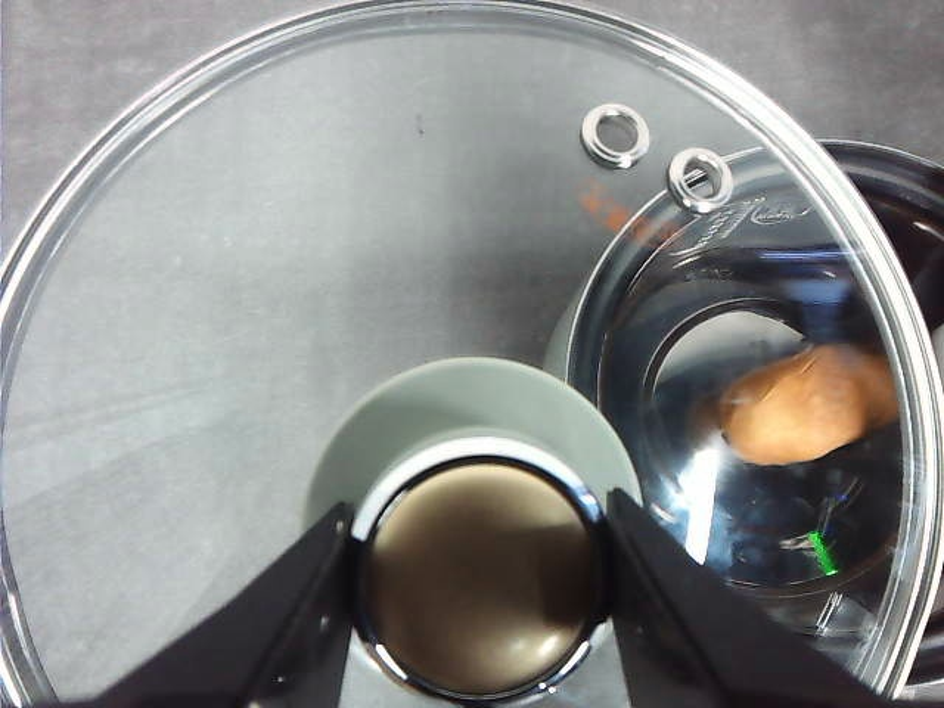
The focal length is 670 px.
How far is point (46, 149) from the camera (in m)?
0.488
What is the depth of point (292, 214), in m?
0.471
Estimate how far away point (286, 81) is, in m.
0.491
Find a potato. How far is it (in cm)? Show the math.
Position in the image: (814, 401)
Edge pixels: (790, 357), (827, 454)
Apparent size = √((827 - 790)² + (454 - 357)²) = 104 px
Real size ≈ 5.8 cm
Depth = focal length × real size / apparent size = 670 × 5.8 / 104 = 37.4 cm
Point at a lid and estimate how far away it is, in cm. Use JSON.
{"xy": [362, 195], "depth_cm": 47.1}
